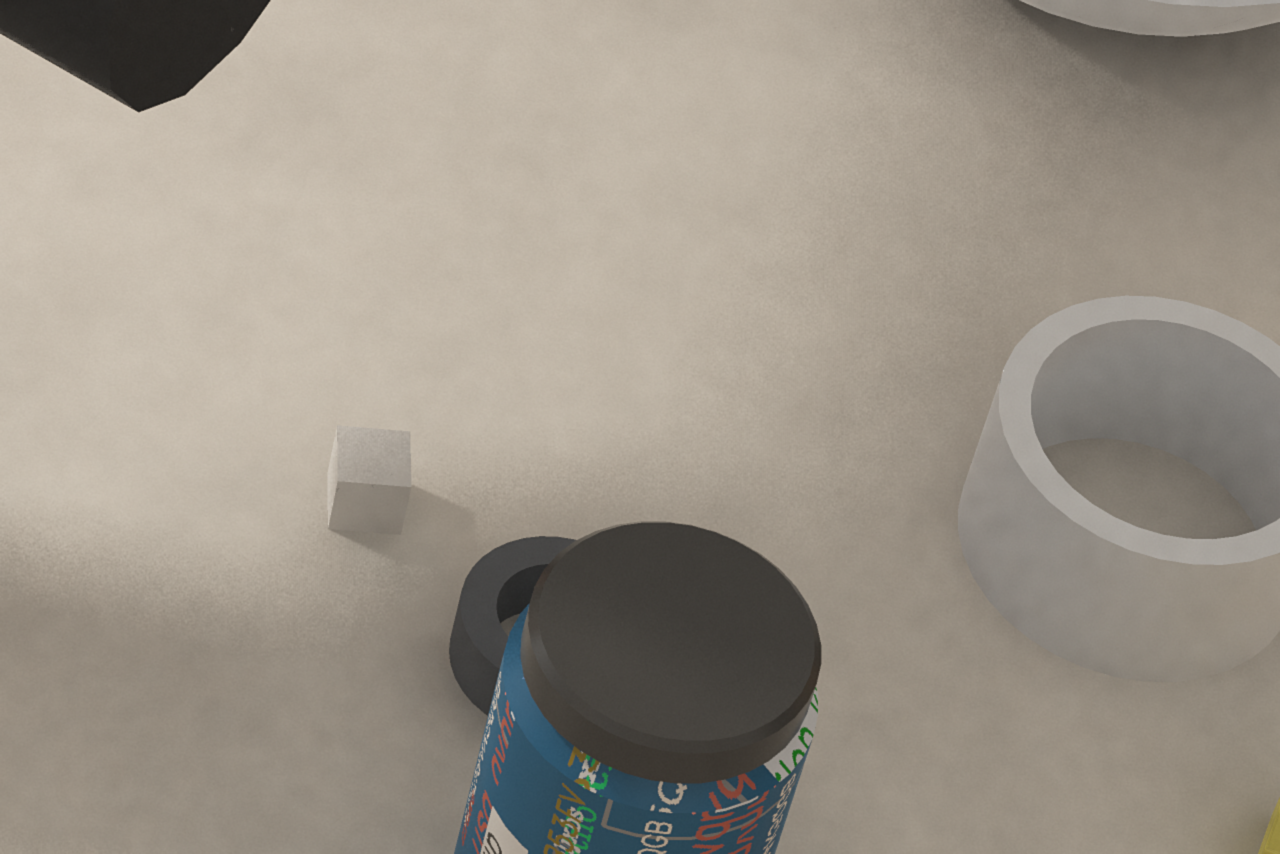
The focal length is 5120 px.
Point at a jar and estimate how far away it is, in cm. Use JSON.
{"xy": [648, 702], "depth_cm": 113.7}
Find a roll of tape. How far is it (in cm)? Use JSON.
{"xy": [1100, 560], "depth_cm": 130.6}
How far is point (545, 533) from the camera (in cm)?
133.3
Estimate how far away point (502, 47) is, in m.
1.45
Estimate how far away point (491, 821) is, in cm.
117.9
